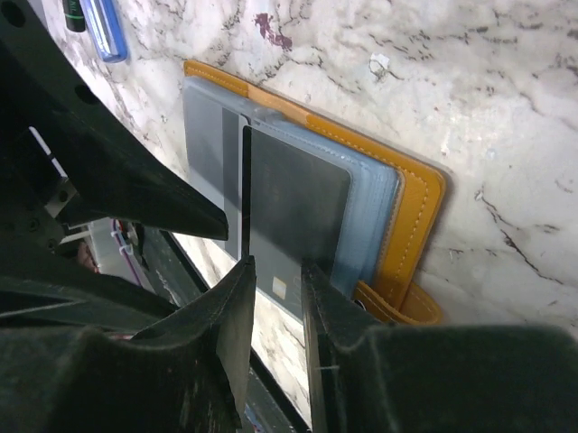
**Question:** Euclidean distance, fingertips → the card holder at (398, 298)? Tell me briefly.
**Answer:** 0.051 m from the fingertips.

